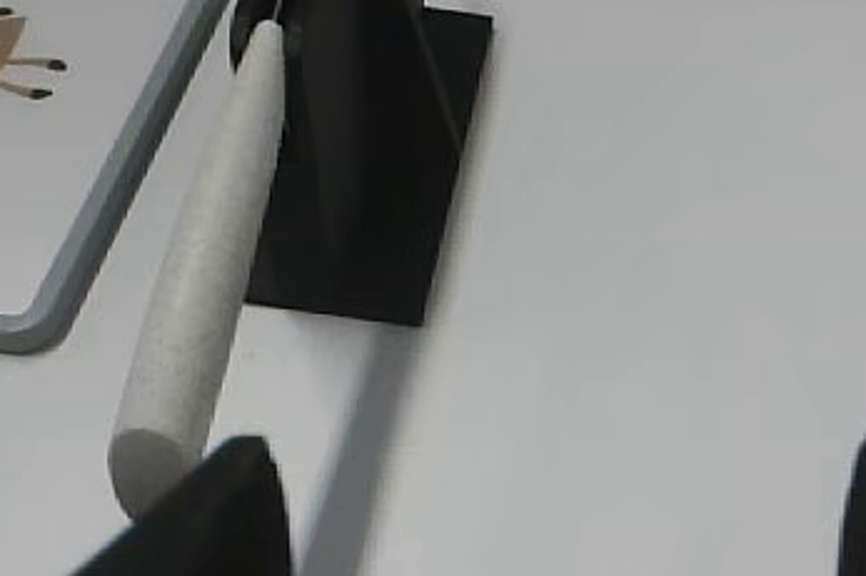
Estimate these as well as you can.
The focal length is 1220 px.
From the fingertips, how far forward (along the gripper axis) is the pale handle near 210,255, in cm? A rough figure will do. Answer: 16
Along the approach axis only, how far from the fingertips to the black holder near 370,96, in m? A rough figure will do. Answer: 0.30
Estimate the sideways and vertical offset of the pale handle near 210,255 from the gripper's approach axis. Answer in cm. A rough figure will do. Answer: left 8, then down 4
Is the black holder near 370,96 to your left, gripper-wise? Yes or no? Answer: yes
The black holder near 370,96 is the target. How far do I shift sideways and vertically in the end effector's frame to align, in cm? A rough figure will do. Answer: left 6, then down 4
